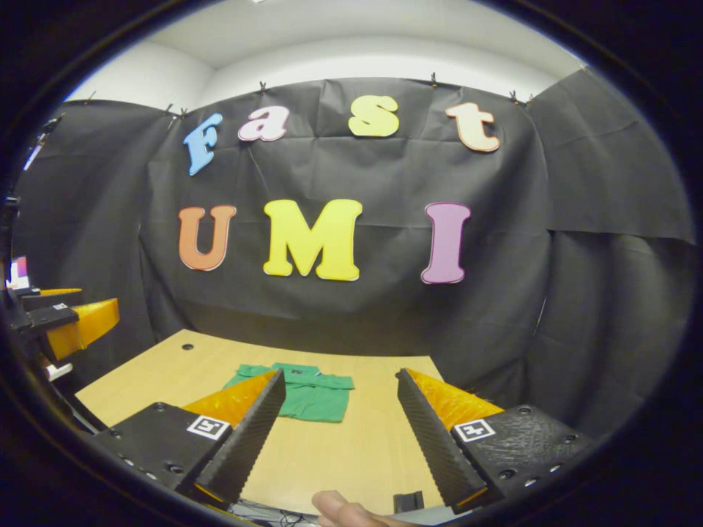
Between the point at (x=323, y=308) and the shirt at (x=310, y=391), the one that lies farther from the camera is the point at (x=323, y=308).
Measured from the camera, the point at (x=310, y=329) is 33 inches away.
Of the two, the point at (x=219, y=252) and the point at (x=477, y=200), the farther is the point at (x=219, y=252).
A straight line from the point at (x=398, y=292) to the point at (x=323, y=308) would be 11 inches long.
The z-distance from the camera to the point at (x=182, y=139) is 31 inches.
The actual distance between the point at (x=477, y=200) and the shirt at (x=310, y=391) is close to 35 inches.
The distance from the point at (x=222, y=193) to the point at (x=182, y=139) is 20 inches.
